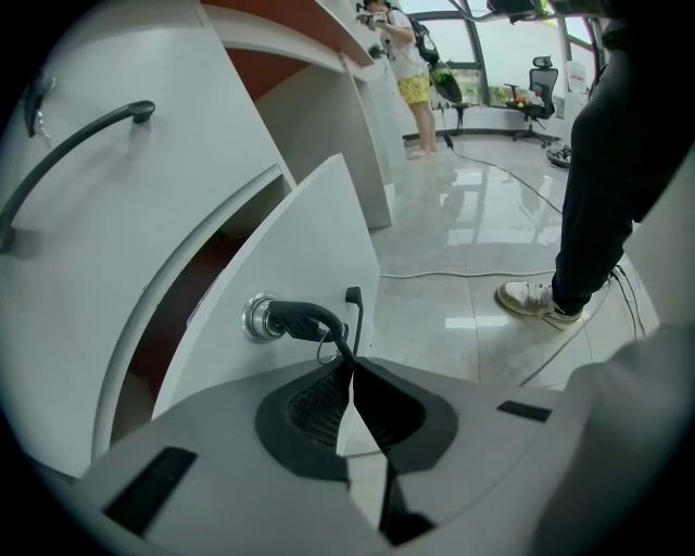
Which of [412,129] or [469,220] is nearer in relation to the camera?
[469,220]

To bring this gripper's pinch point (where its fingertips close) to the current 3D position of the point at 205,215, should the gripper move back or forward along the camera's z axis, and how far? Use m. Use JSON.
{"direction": "back", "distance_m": 0.021}

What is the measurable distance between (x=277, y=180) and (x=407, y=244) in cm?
61.2

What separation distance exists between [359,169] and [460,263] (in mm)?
539

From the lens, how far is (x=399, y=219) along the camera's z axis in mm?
809

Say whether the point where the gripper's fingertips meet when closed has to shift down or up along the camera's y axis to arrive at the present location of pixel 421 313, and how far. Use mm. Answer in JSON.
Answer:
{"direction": "down", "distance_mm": 60}

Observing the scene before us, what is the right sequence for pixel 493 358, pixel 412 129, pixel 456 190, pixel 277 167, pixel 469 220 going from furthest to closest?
pixel 412 129 → pixel 456 190 → pixel 469 220 → pixel 493 358 → pixel 277 167

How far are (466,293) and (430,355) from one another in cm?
23.1

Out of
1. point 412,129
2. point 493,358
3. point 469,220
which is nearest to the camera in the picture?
point 493,358

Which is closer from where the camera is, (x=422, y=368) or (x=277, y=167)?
(x=277, y=167)

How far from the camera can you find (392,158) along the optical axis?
4.199 feet

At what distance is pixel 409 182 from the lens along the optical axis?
3.466 ft

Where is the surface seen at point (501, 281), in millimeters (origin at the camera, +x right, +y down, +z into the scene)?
(504, 18, 434)

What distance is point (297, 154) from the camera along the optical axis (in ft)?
1.92

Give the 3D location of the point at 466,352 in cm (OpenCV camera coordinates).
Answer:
(30.8, 20.2, 35.9)

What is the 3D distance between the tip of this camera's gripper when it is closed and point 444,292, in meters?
0.48

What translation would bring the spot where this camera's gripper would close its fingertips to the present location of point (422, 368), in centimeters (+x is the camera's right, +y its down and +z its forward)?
(18.2, 18.8, 26.4)

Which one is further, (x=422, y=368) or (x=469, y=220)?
(x=469, y=220)

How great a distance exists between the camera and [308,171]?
2.099 ft

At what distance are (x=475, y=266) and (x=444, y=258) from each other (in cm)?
11.5

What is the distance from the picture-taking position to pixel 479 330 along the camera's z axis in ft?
1.24

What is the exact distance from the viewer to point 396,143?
1200 millimetres

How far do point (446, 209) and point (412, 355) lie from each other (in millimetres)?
747

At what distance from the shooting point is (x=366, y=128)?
464 millimetres

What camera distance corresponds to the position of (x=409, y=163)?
1350 mm

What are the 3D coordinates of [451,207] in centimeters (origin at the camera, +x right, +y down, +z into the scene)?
(53.1, -36.1, 74.6)

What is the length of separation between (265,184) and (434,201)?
0.95 meters
